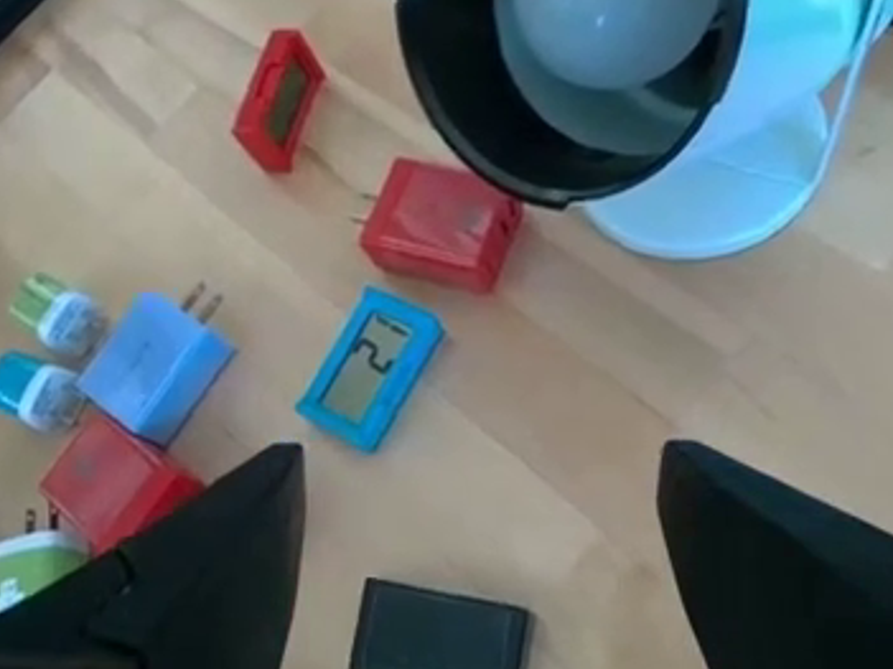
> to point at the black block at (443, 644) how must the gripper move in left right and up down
I'd say 0.0 cm to the left and 14.9 cm down.
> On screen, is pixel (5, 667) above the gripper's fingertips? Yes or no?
No.
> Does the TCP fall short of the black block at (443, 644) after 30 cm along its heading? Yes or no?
No
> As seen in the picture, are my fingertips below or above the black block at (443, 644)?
In the picture, the fingertips are above the black block at (443, 644).
